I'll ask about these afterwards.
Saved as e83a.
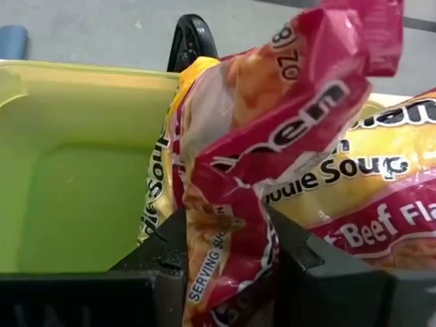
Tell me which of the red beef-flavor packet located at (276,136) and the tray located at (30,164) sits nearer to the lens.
the red beef-flavor packet
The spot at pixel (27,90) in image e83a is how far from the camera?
10.8 centimetres
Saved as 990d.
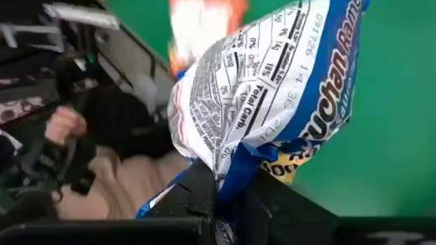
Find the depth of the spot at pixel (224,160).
8.4 centimetres
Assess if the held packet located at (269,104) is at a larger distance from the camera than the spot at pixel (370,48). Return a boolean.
false
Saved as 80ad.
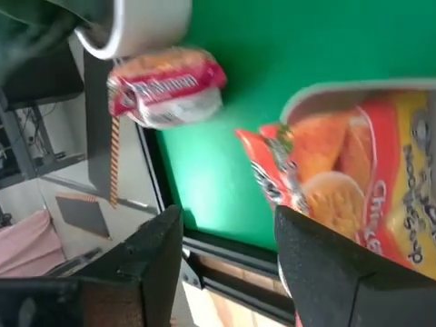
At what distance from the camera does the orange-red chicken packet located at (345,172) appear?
13.9 centimetres
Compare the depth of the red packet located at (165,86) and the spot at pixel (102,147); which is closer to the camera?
the red packet located at (165,86)
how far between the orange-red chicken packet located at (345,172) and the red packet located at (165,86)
14.2 centimetres
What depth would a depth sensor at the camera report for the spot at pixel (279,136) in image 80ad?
13.6 centimetres
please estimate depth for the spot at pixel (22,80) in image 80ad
200.4 centimetres
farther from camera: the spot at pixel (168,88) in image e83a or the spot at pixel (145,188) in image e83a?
the spot at pixel (145,188) in image e83a
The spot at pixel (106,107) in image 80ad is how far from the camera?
219.2 centimetres
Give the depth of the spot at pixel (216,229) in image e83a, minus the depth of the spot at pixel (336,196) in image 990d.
-31.7 centimetres
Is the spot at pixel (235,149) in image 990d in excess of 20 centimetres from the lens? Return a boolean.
false
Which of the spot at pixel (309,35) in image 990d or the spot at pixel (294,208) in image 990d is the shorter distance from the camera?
the spot at pixel (294,208) in image 990d
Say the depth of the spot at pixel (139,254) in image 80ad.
6.6 centimetres
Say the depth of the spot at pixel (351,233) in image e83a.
9.2 centimetres
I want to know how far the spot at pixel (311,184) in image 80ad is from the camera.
13.2 centimetres
